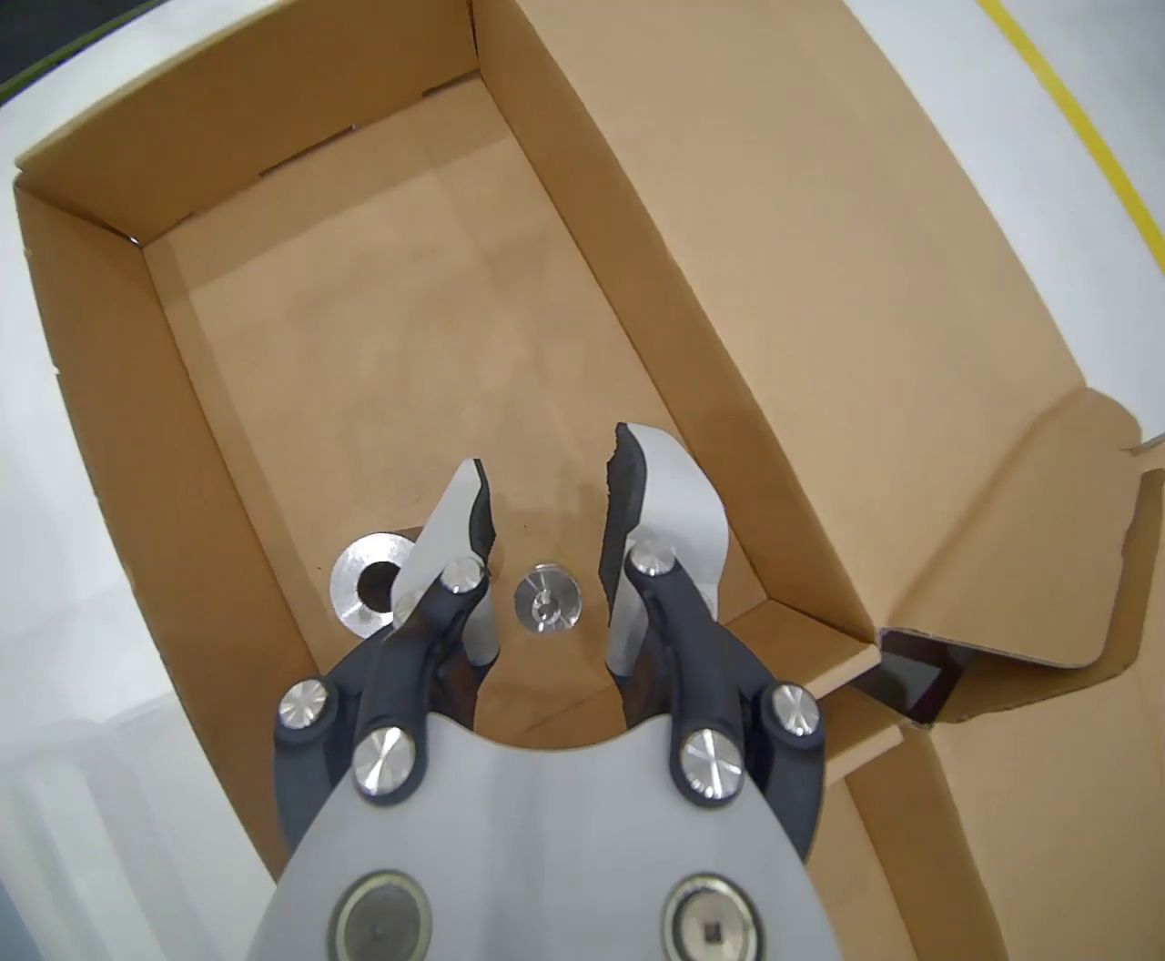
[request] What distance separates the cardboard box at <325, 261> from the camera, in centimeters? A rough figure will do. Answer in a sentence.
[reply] In camera coordinates, the cardboard box at <325, 261> has a depth of 22 centimeters.
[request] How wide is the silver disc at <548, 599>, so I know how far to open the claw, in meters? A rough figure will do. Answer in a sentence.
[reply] Width-wise, the silver disc at <548, 599> comes in at 0.03 meters.
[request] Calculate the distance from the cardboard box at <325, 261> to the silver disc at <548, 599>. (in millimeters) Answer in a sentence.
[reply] A straight line from the cardboard box at <325, 261> to the silver disc at <548, 599> would be 200 millimeters long.
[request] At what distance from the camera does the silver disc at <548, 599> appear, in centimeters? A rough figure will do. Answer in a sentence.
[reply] Measured from the camera, the silver disc at <548, 599> is 20 centimeters away.
